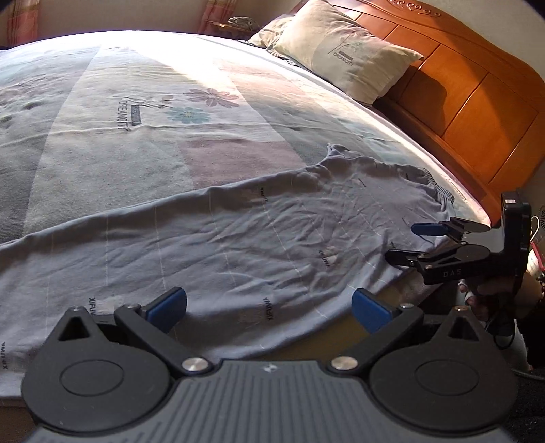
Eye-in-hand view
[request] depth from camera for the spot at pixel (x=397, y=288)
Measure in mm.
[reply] Roughly 249 mm.
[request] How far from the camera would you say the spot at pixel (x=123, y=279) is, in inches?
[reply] Roughly 6.0 in.
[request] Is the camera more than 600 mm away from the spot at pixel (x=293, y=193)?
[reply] No.
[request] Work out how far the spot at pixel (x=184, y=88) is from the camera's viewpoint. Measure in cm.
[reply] Roughly 41.9 cm.
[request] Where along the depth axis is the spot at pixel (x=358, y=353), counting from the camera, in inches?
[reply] Roughly 2.5 in.
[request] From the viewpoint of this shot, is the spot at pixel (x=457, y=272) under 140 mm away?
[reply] No.
